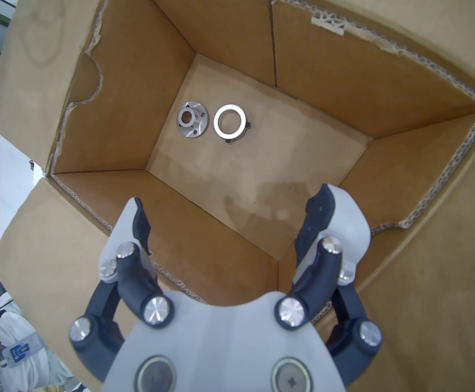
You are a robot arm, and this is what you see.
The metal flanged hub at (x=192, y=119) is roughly 2 in across.
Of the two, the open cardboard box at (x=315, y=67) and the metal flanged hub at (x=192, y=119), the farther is the metal flanged hub.
